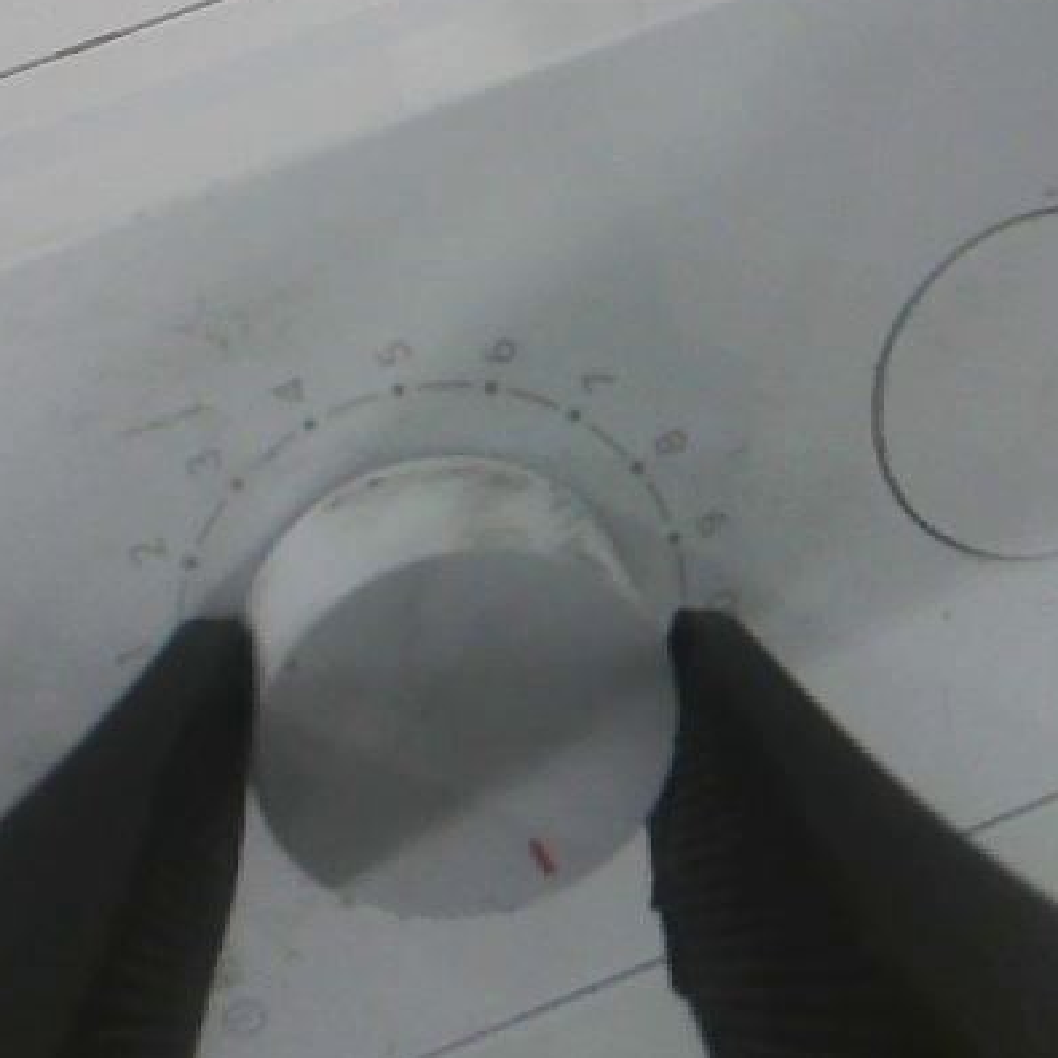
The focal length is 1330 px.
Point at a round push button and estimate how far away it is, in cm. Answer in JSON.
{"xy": [1045, 381], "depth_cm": 13.1}
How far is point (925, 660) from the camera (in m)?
0.138
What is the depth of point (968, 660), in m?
0.139
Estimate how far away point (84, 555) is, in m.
0.119
